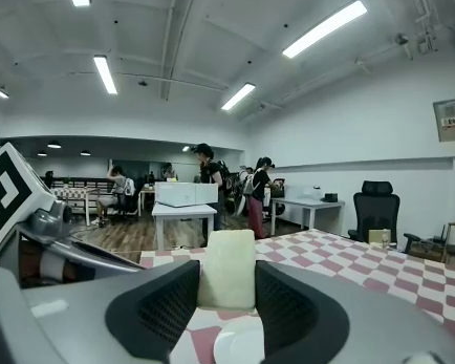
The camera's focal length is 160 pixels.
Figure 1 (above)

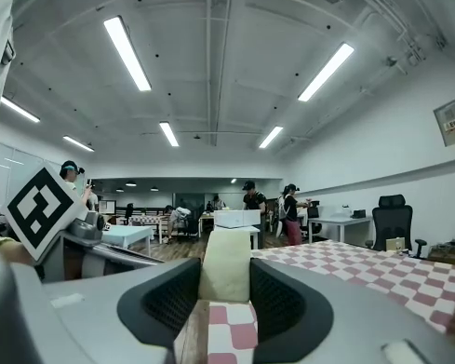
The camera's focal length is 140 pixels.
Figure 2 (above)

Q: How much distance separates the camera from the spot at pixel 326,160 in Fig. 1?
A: Around 2.79 meters.
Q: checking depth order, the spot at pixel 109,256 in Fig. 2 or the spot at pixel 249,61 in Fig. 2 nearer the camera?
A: Closer: the spot at pixel 109,256 in Fig. 2
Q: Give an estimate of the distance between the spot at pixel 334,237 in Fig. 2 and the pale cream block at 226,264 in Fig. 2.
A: Looks like 4.12 meters.
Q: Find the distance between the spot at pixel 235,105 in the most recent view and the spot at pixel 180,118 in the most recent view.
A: Somewhere around 1.60 meters.
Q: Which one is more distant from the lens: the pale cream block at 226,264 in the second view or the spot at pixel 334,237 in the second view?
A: Looks like the spot at pixel 334,237 in the second view.
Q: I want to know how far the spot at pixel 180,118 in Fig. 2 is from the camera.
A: About 3.73 meters from the camera.
